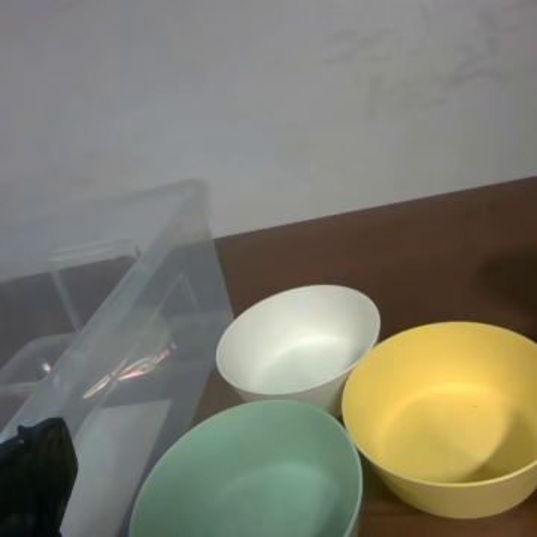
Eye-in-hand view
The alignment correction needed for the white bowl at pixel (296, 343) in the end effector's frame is 1 cm left and 15 cm down.
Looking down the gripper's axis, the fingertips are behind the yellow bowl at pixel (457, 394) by 18 cm.
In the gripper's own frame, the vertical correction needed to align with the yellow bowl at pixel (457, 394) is 14 cm down.
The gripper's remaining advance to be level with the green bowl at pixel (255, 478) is 14 cm.
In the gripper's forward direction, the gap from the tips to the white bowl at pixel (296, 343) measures 27 cm.
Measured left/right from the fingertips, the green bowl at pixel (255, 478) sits 3 cm left.
